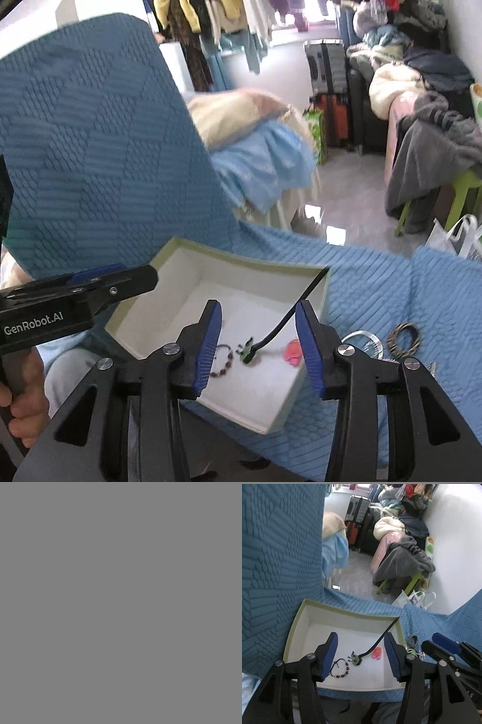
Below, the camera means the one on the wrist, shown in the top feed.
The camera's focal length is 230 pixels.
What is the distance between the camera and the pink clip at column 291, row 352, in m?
0.265 meters.
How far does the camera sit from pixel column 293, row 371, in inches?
Depth: 10.0 inches.
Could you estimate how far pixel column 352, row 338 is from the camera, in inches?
It's about 10.2 inches away.
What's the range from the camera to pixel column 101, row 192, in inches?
9.9 inches or so.
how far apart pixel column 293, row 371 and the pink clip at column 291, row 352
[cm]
Close to 2.6 centimeters.
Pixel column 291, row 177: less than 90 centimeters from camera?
Yes
